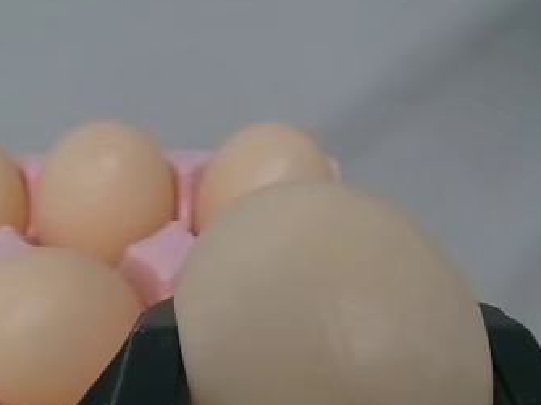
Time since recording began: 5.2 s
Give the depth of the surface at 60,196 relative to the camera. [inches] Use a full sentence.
The photo places the surface at 60,196 at a depth of 6 in.
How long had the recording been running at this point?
It had been running for 5.2 seconds.
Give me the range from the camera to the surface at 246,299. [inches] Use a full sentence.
The surface at 246,299 lies at roughly 3 in from the camera.
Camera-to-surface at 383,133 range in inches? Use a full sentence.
Relative to the camera, the surface at 383,133 sits at a depth of 10 in.
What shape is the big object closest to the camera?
Rounded, like an oval
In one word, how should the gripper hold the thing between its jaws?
Gently
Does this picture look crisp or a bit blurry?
A bit blurry and soft
